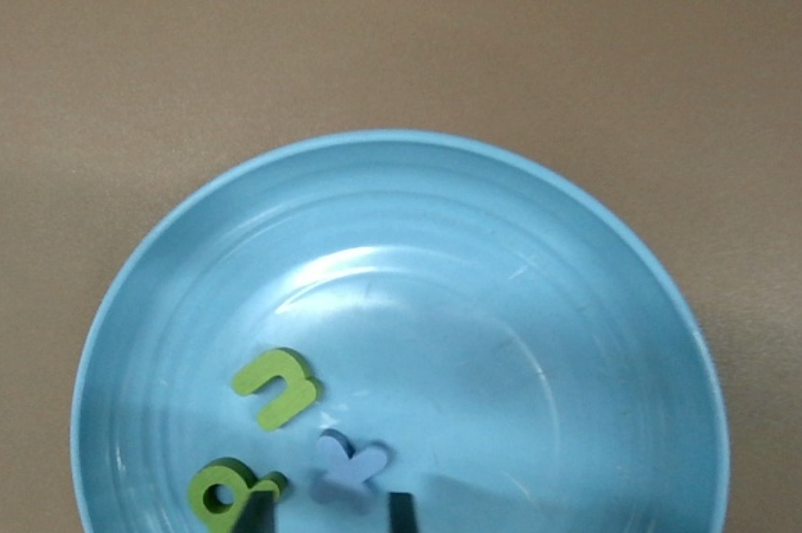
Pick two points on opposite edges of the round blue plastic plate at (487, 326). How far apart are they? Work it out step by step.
True size ~ 19.2 cm
Edge pixels: (73, 413), (717, 379)
Apparent size = sqrt((717 - 73)**2 + (413 - 379)**2) = 645 px
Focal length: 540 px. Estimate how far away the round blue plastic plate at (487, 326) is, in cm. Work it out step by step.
Depth = focal length * true size / apparent size = 540 * 19.2 / 645 = 16.1 cm
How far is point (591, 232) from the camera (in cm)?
15.2
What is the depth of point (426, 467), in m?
0.183
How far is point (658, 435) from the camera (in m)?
0.162
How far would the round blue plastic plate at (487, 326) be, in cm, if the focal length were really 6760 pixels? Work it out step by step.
Depth = focal length * true size / apparent size = 6760 * 19.2 / 645 = 201.2 cm
